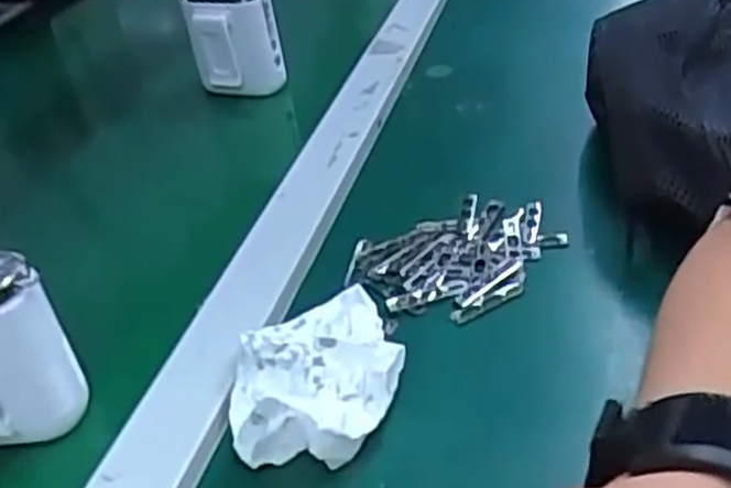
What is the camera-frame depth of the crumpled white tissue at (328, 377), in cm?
38.9
